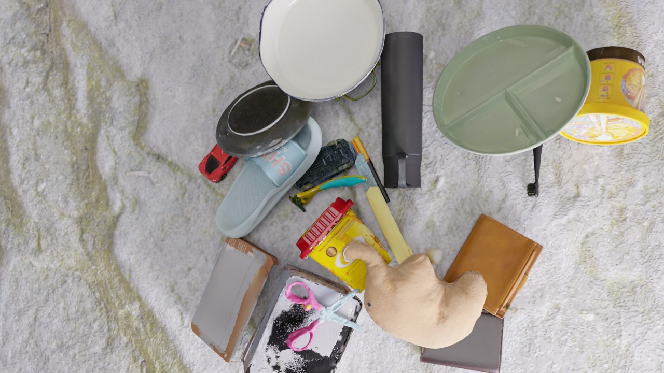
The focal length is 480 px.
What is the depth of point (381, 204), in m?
0.761
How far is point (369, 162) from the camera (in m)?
0.790
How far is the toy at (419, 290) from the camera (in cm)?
68.9
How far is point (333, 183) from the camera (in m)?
0.768
